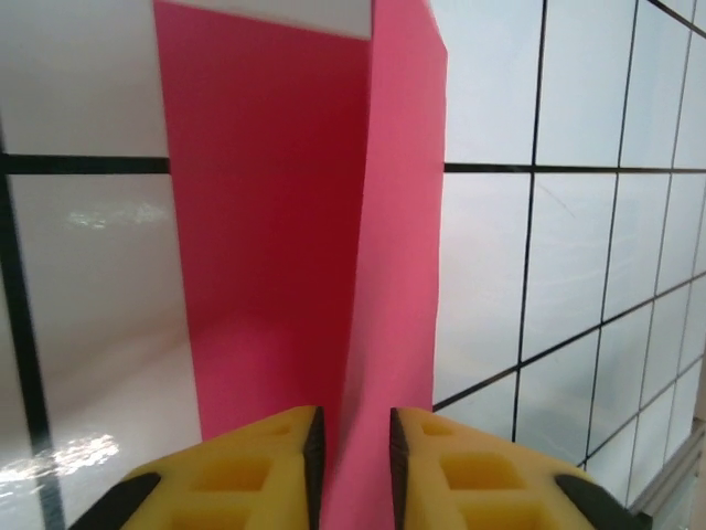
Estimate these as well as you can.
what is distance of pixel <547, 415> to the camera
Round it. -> roughly 10 in
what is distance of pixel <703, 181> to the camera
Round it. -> roughly 15 in
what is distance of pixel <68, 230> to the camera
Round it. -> roughly 4 in
